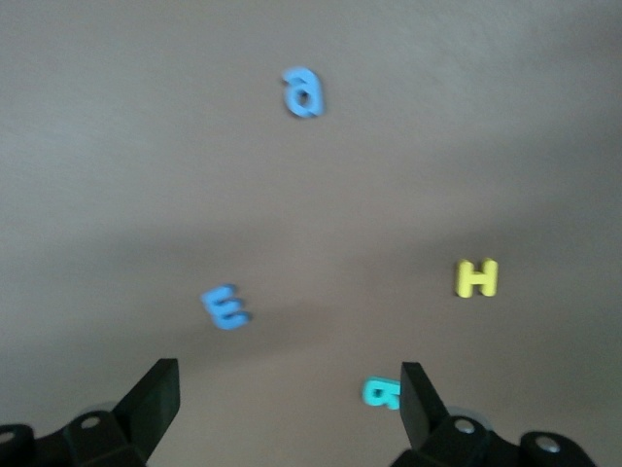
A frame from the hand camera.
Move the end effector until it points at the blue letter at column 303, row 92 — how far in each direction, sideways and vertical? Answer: 0.003 metres right, 0.158 metres up.
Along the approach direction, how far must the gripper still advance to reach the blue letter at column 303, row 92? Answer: Roughly 0.125 metres.
